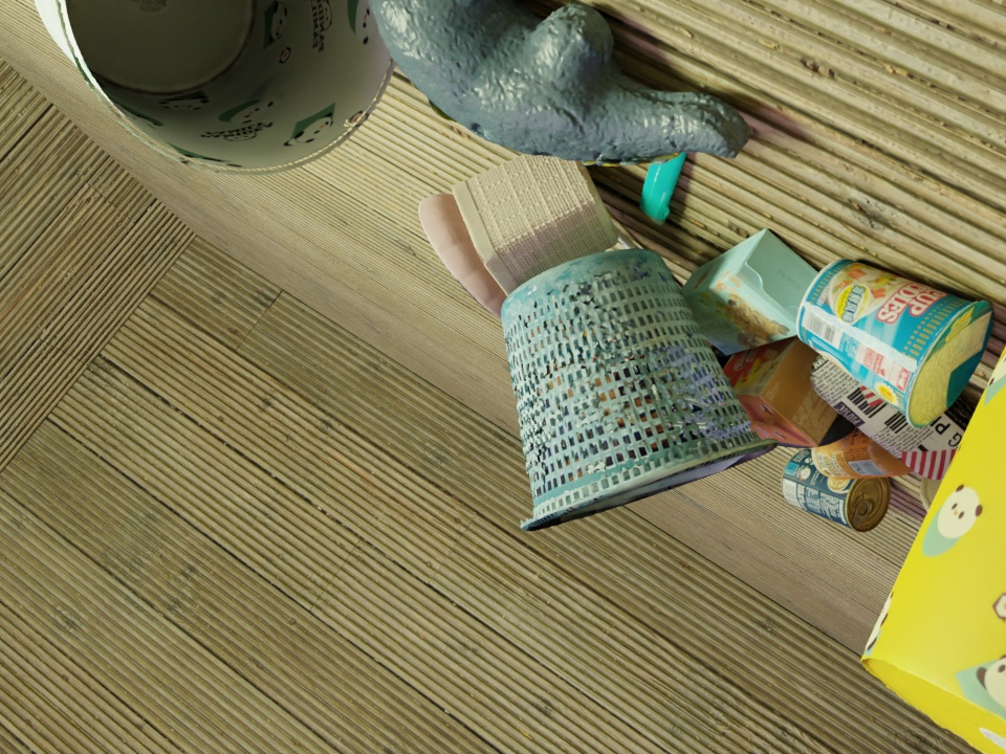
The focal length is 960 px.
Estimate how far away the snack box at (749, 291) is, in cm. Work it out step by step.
Edge pixels: (703, 334), (813, 268)
Physical size ~ 11.1 cm
Apparent size = sqrt((813 - 703)**2 + (334 - 268)**2) = 128 px
Distance from the camera = focal length * physical size / apparent size = 960 * 11.1 / 128 = 83.2 cm
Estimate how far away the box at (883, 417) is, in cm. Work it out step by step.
Edge pixels: (810, 374), (973, 411)
Physical size ~ 13.8 cm
Apparent size = sqrt((973 - 810)**2 + (411 - 374)**2) = 167 px
Distance from the camera = focal length * physical size / apparent size = 960 * 13.8 / 167 = 79.3 cm
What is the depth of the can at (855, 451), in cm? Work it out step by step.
Edge pixels: (813, 463), (899, 459)
Physical size ~ 8.8 cm
Apparent size = sqrt((899 - 813)**2 + (463 - 459)**2) = 86 px
Distance from the camera = focal length * physical size / apparent size = 960 * 8.8 / 86 = 98.2 cm
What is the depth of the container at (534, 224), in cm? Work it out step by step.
Edge pixels: (471, 241), (595, 186)
Physical size ~ 11.7 cm
Apparent size = sqrt((595 - 471)**2 + (241 - 186)**2) = 136 px
Distance from the camera = focal length * physical size / apparent size = 960 * 11.7 / 136 = 82.6 cm
